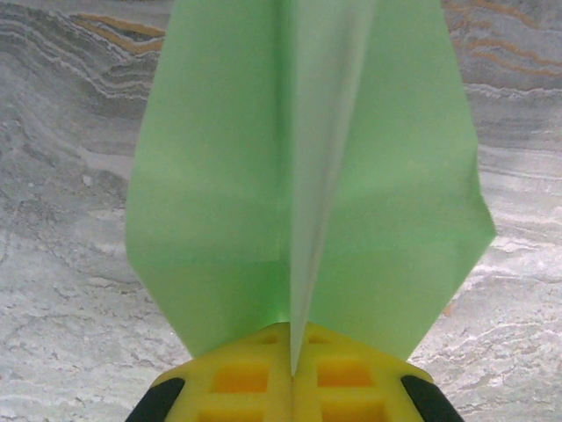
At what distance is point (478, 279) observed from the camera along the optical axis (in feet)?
0.362

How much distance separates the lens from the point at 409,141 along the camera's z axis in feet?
0.310

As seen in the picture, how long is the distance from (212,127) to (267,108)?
0.048 feet

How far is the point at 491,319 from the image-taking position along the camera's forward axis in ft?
0.379

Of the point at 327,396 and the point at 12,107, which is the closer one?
the point at 327,396

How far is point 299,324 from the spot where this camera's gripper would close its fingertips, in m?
0.011

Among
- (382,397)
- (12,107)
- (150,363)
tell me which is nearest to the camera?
(382,397)

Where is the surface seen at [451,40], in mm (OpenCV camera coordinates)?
(43, -44, 89)

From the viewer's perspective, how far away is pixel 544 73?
9.3cm

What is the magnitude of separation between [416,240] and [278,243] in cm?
4.1

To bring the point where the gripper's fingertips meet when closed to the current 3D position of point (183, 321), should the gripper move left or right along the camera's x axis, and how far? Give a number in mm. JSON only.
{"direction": "left", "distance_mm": 31}

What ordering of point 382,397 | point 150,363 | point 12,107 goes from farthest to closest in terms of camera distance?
point 150,363
point 12,107
point 382,397

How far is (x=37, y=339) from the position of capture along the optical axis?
0.106 meters

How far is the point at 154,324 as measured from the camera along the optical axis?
10.7cm

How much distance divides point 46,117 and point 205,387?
7.7cm

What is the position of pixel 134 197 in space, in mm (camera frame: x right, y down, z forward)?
(-41, -4, 94)

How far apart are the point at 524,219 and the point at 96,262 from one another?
0.130 meters

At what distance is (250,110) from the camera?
0.285 ft

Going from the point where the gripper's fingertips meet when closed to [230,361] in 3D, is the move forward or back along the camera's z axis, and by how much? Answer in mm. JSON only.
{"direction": "back", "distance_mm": 22}

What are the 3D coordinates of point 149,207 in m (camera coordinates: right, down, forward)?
(-0.037, -0.001, 0.093)

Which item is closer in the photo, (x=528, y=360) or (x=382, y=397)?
(x=382, y=397)

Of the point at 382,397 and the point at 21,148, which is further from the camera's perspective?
the point at 21,148

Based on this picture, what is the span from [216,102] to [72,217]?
5.2cm

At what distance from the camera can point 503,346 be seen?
0.119 m

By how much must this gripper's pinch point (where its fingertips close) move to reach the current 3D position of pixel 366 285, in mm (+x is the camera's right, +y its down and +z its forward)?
(23, -13, 10)

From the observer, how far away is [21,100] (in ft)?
0.281

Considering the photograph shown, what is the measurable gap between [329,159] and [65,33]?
0.072m
